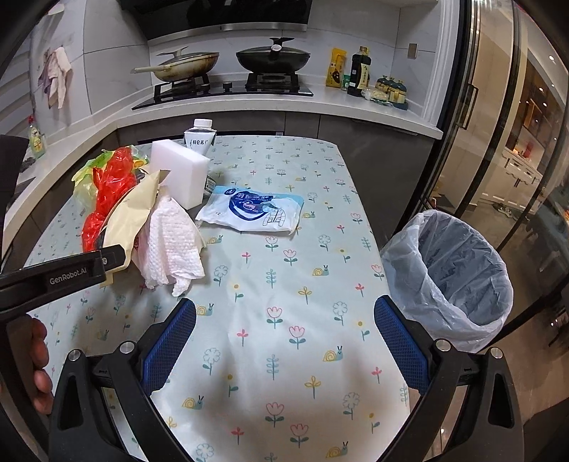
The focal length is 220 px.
how about the point at column 414, row 264, is it farther than 0.6 m from the camera
Answer:
No
How far away does the point at column 323, row 326 sit from the point where this was shot?
Answer:
0.20 m
Which has the larger depth value, the point at column 308, row 57 or the point at column 178, row 285?
Answer:
The point at column 308, row 57
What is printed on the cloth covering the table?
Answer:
Small flowers, leaves and snails
Find the depth of the table @ column 284, row 373.
Answer:
0.17 m
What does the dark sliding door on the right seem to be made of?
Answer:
Glass in a dark frame
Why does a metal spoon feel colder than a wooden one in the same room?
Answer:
Metal conducts heat away from your hand faster than wood does.
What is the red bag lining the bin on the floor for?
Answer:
The bin's liner is whitish, not red; it seems to be for trash
